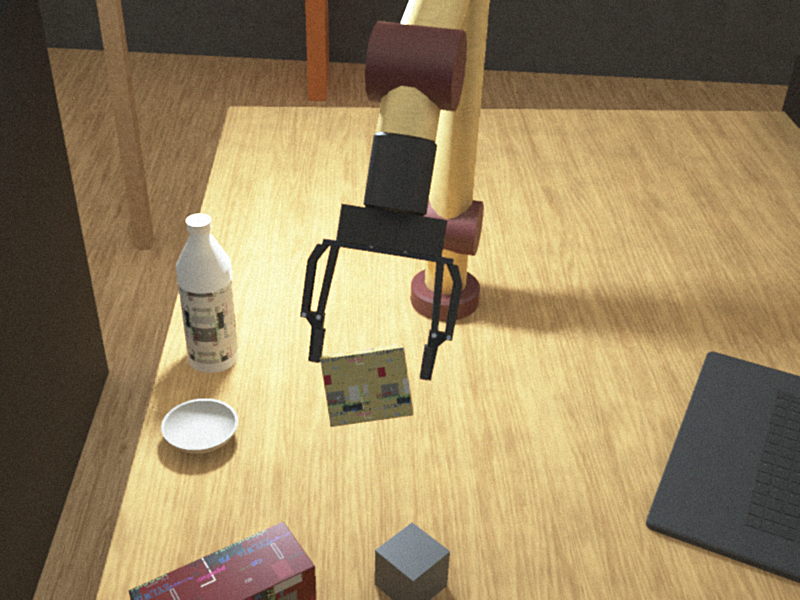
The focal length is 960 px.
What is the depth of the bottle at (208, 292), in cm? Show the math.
Real size: about 6.7 cm
Opposite edges: (179, 295), (232, 290)
Size in pixels = sqrt((232 - 179)^2 + (295 - 290)^2) = 53 px
Distance from the camera = focal length * real size / size in pixels = 960 * 6.7 / 53 = 121.4 cm
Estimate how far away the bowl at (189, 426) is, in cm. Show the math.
Real size: about 9.1 cm
Opposite edges: (161, 426), (236, 426)
Size in pixels = 236 - 161 = 75 px
Distance from the camera = focal length * real size / size in pixels = 960 * 9.1 / 75 = 116.5 cm
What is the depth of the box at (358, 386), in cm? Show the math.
Real size: about 8.4 cm
Opposite edges: (325, 391), (408, 379)
Size in pixels = sqrt((408 - 325)^2 + (391 - 379)^2) = 84 px
Distance from the camera = focal length * real size / size in pixels = 960 * 8.4 / 84 = 96.0 cm
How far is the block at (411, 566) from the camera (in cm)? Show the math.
Real size: about 7.6 cm
Opposite edges: (385, 593), (436, 542)
Size in pixels = sqrt((436 - 385)^2 + (593 - 542)^2) = 72 px
Distance from the camera = focal length * real size / size in pixels = 960 * 7.6 / 72 = 101.3 cm
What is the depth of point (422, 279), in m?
1.432
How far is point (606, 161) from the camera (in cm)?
184.8
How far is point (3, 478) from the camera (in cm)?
170.0
